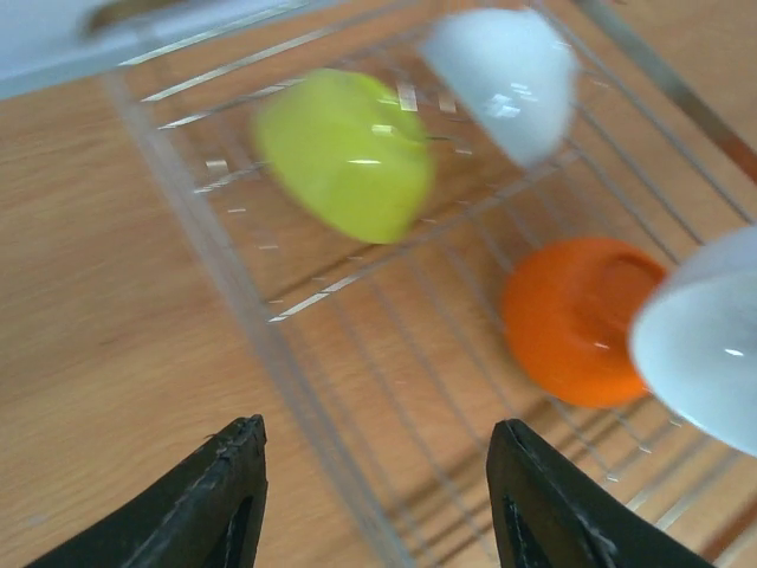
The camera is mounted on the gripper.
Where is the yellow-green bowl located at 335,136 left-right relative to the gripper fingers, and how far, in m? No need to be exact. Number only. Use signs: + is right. -0.02
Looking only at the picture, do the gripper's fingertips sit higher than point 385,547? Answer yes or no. Yes.
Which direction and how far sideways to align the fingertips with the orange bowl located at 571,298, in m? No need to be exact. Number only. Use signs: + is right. 0.11
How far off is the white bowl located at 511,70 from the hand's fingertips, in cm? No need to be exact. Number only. 25
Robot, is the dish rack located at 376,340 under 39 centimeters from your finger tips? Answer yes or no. Yes.
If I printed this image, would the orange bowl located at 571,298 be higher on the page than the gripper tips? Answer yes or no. Yes.
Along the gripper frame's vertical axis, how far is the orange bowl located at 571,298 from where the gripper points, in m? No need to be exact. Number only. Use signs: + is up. -0.05
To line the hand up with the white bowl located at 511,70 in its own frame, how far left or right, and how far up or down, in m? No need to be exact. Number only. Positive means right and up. 0.08, 0.07
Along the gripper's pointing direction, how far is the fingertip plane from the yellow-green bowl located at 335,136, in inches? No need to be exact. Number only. 7
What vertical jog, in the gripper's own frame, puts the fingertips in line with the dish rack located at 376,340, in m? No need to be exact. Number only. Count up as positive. -0.11
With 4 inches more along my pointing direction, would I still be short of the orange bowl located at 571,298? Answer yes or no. Yes.
